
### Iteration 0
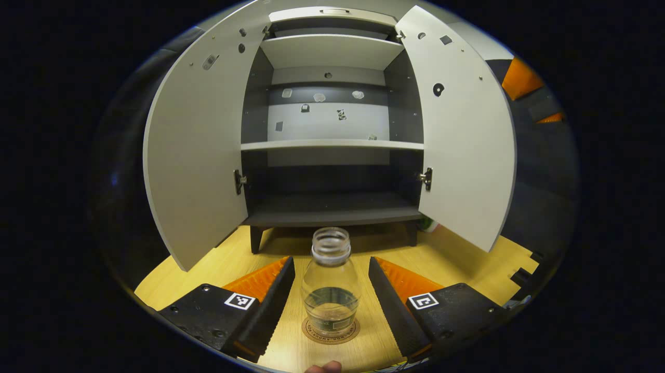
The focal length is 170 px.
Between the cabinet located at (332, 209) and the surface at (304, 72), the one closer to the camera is the cabinet located at (332, 209).

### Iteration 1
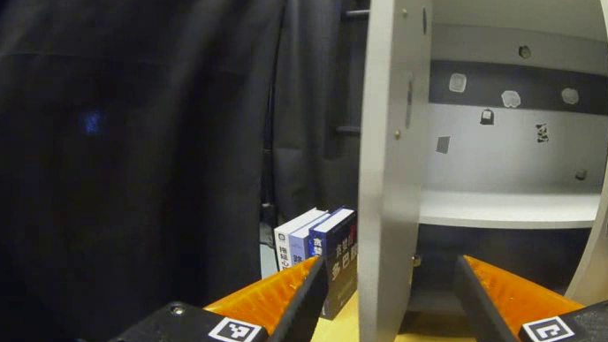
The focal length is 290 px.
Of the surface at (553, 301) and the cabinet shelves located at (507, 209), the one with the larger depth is the cabinet shelves located at (507, 209).

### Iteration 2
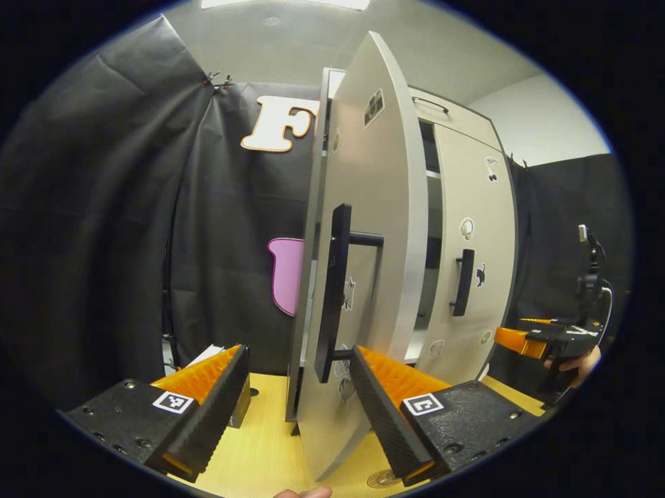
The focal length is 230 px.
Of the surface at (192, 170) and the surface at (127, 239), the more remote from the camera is the surface at (192, 170).
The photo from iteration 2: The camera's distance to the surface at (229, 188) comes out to 665 mm.
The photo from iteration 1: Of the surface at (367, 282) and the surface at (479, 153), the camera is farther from the surface at (479, 153).
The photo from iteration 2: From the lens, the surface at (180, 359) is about 568 mm away.
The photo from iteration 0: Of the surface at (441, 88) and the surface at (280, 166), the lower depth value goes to the surface at (441, 88).
